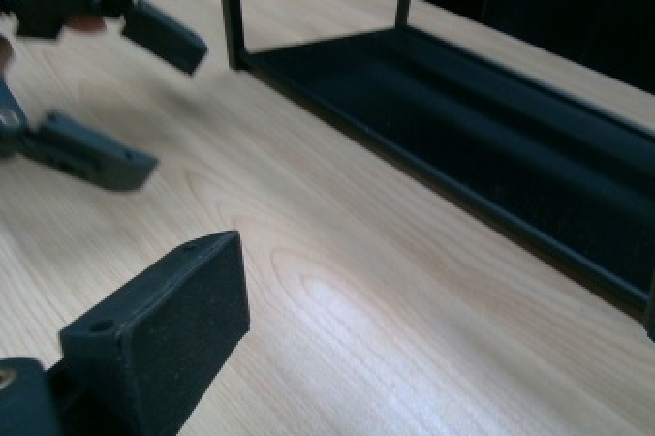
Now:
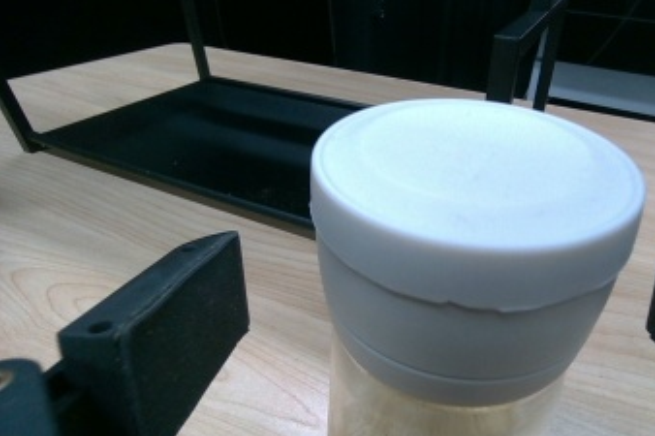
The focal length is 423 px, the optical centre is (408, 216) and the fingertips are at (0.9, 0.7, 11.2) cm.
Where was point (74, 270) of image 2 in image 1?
[295, 234]
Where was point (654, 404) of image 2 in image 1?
out of view
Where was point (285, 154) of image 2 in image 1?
[509, 143]
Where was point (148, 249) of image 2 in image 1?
[368, 227]
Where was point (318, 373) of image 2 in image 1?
out of view
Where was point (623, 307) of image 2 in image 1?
out of view
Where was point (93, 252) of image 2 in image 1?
[312, 216]
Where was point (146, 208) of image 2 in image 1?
[359, 172]
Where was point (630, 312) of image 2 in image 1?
out of view
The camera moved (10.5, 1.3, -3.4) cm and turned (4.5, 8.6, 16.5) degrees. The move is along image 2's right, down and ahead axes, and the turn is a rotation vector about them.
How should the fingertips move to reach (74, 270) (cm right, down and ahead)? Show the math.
Match in image 1: (295, 234)
Lens distortion: small
Without the rotation = (295, 234) rotated by (-4.5, -8.6, -16.5) degrees = (239, 312)
Disparity in x = 239 - 74 = 165 px
Pixels from centre = 239 - 408 = -169 px
Depth = (focal length · move right - pixels from centre · move ahead) / disparity = (423 · 10.5 - (-169) · (-3.4)) / 165 = (4441.5 - 574.6) / 165 = 3866.9 / 165 = 23.4 cm
Right of the camera ≈ -18.7 cm
Down from the camera ≈ 3.0 cm
From the fingertips = (right, down, depth) - fingertips = (-18.7, 3.0, 23.4) - (0.9, 0.7, 11.2) = (-19.6, 2.3, 12.2) cm
If I closed now, would that point be between the fingertips? no
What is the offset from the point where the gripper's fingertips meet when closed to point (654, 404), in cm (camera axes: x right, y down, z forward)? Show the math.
Match in image 1: out of view, so can't triangulate
Depth by eye ≈ 18.8 cm
Right of the camera = (x - centre x) · depth / focal length = (654 - 408) · 18.8 / 423 = 10.9 cm
Down from the camera = (y - centre y) · depth / focal length = (404 - 216) · 18.8 / 423 = 8.4 cm
From the fingertips = (right, down, depth) - fingertips = (10.9, 8.4, 18.8) - (0.9, 0.7, 11.2) = (10.0, 7.7, 7.6) cm
If I closed now, would that point be between the fingertips? no
